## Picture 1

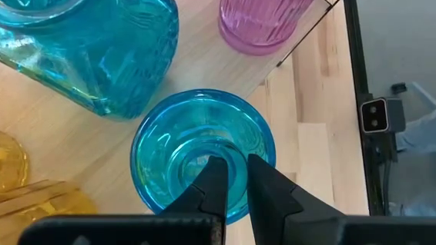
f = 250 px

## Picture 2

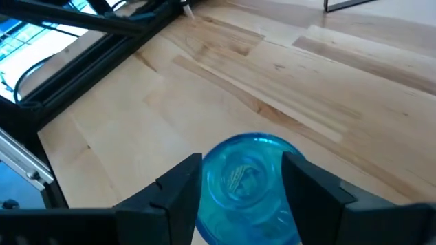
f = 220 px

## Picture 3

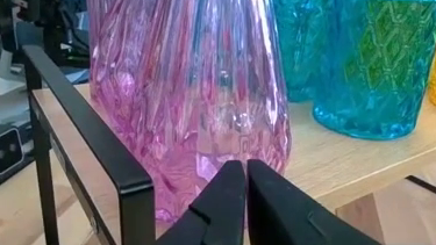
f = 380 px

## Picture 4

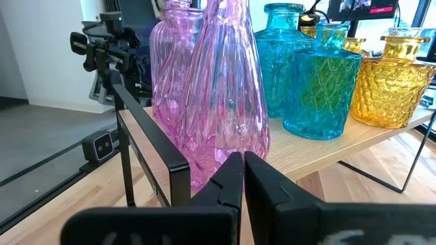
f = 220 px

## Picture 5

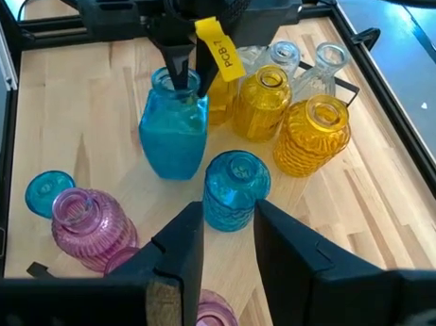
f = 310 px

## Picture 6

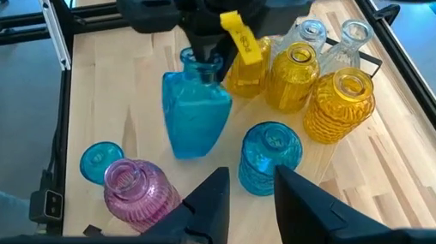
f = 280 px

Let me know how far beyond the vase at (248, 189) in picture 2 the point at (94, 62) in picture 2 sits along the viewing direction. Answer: about 24.5 cm
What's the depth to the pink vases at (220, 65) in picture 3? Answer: about 12.3 cm
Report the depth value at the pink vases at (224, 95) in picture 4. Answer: about 12.4 cm
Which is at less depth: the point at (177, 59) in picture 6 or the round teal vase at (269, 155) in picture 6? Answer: the round teal vase at (269, 155) in picture 6
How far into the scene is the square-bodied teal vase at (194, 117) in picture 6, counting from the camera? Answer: about 30.6 cm
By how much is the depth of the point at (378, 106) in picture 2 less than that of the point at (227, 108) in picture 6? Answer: 10.8 cm
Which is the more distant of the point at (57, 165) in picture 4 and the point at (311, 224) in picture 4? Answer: the point at (57, 165) in picture 4
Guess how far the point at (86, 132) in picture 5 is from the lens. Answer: about 56.3 cm
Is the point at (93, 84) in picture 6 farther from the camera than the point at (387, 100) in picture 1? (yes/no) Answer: yes
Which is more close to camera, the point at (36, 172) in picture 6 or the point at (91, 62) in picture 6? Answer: the point at (91, 62) in picture 6
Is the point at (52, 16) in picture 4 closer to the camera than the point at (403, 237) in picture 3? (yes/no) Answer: no
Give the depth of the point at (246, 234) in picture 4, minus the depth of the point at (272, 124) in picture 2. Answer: 5.7 cm
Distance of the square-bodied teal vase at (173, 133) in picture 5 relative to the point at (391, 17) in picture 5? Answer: about 243.8 cm
